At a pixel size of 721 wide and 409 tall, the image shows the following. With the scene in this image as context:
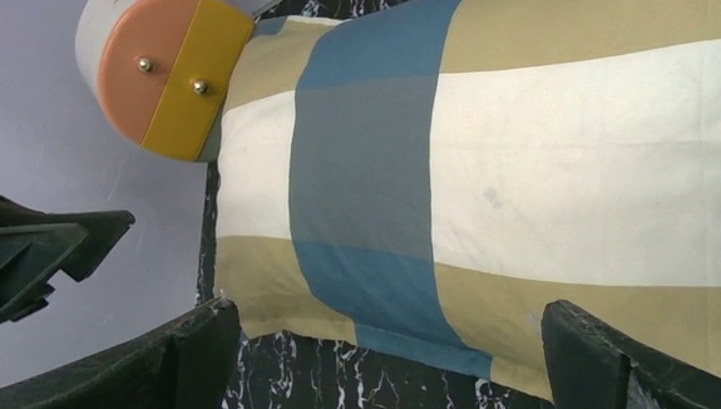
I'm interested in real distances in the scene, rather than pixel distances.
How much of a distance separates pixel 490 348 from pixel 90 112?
31.41 inches

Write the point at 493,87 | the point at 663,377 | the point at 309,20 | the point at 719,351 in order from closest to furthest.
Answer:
the point at 663,377 < the point at 719,351 < the point at 493,87 < the point at 309,20

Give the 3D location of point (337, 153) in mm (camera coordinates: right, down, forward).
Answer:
(-17, -41, 462)

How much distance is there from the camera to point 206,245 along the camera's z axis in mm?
971

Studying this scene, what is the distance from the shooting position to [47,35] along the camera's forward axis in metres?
0.909

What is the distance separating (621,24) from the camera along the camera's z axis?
31.9 centimetres

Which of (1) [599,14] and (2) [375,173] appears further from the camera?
(2) [375,173]

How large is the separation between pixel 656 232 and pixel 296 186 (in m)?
0.307

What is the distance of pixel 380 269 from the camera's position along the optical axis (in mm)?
434

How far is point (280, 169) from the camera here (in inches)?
20.40

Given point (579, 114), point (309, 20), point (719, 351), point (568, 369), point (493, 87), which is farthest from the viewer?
point (309, 20)

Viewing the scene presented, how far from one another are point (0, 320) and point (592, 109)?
0.411m

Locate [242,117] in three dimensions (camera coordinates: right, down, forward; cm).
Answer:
(-11.9, -8.8, 58.1)

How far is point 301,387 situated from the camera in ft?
2.334

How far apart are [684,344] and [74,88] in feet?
3.072

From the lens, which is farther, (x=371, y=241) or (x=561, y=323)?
(x=371, y=241)

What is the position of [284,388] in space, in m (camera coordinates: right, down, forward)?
(-0.103, 0.250, 0.736)

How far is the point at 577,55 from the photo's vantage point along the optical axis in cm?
33.0

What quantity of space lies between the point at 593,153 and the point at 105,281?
81.9cm

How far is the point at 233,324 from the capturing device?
15.1cm

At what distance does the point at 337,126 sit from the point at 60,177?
0.611 m

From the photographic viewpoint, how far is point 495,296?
14.02 inches
